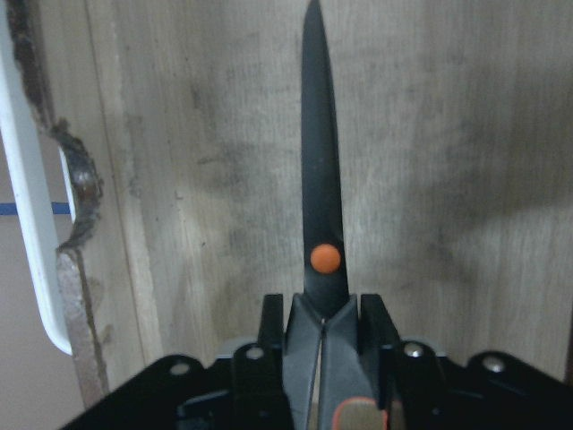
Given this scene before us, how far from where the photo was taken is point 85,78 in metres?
0.150

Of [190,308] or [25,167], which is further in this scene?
[190,308]

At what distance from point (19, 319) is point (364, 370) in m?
0.315

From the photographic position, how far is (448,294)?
201mm

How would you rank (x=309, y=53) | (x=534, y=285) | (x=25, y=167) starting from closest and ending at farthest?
(x=309, y=53) < (x=25, y=167) < (x=534, y=285)

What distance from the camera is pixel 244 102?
0.196 meters

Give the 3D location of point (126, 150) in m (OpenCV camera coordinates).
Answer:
(-0.068, -0.026, 0.171)

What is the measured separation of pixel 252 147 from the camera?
0.653ft

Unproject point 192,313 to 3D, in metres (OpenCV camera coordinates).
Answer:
(-0.051, 0.052, 0.214)

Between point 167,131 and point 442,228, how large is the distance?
14.0 centimetres

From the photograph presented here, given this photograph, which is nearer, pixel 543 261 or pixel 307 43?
pixel 307 43

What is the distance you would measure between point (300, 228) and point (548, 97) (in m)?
0.127

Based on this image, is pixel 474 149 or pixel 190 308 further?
pixel 190 308

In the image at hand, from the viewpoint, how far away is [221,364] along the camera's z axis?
0.358 feet

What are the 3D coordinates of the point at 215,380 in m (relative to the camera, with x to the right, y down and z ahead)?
(-0.019, 0.042, 0.105)

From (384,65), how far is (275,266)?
108 mm

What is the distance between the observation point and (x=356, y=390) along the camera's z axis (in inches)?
5.58

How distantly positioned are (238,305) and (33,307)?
8.52 inches

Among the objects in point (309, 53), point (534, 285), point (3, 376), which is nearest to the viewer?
point (309, 53)

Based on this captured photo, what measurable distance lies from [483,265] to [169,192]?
155 millimetres

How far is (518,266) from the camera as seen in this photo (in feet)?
0.645

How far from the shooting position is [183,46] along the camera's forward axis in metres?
0.193

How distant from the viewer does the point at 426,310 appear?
0.667ft
